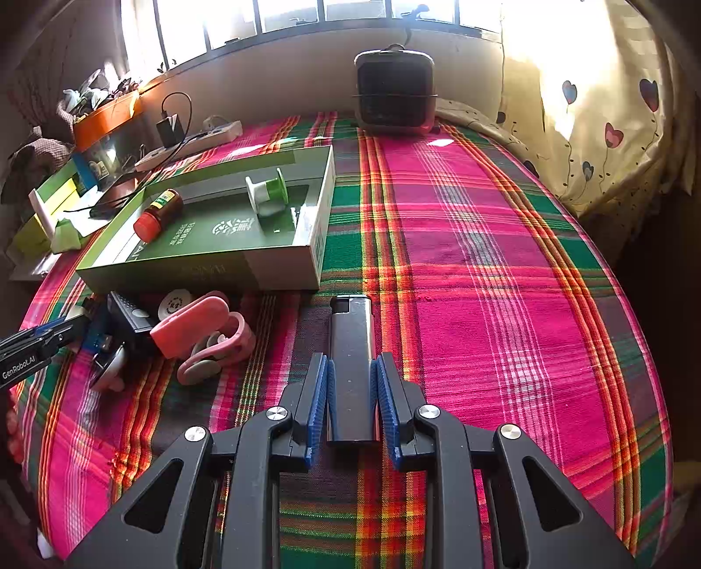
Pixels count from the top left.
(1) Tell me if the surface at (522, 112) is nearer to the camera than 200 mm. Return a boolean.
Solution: False
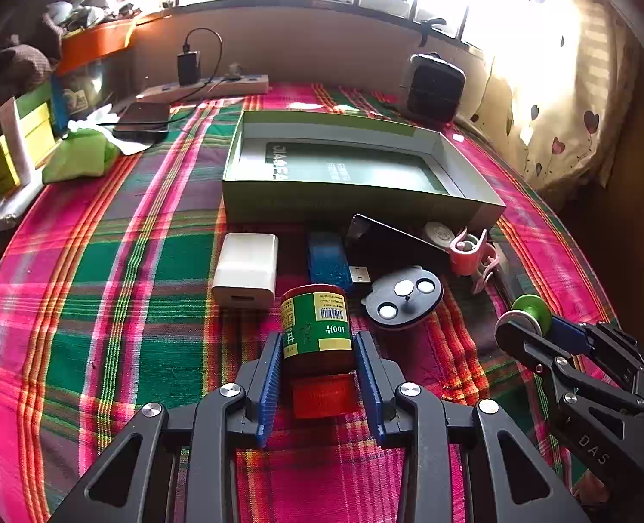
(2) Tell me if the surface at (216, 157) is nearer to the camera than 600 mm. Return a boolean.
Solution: True
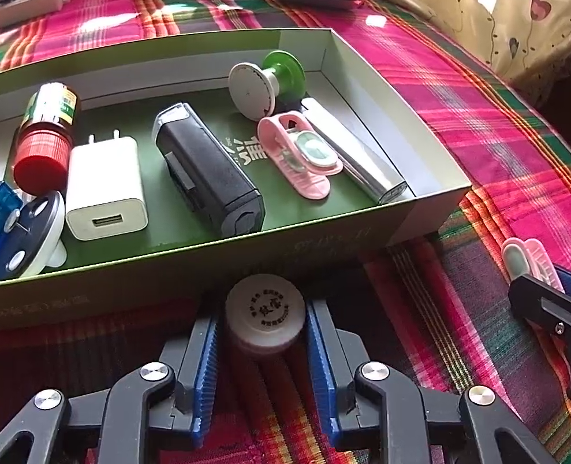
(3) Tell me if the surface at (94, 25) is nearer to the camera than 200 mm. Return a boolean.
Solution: False
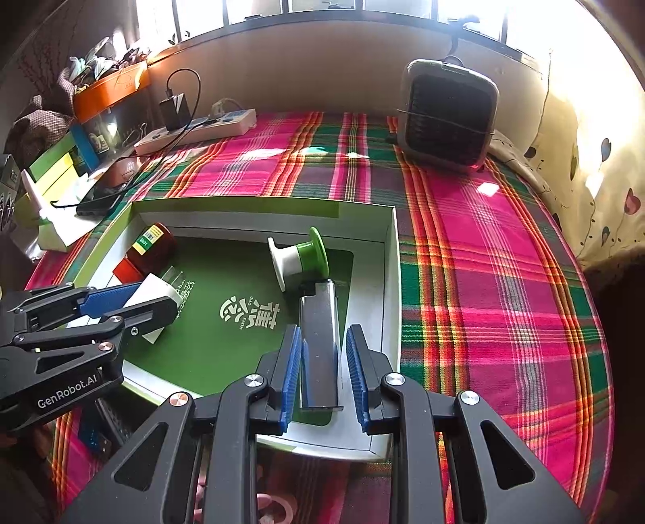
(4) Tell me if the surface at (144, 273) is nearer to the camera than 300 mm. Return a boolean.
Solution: True
